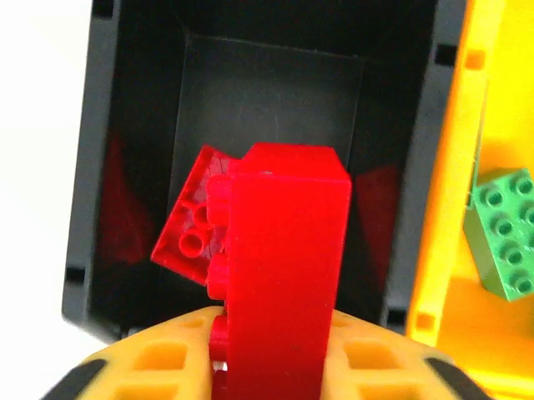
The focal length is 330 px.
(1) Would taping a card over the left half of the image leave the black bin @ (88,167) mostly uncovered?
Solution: no
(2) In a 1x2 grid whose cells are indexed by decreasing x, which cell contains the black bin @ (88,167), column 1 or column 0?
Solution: column 1
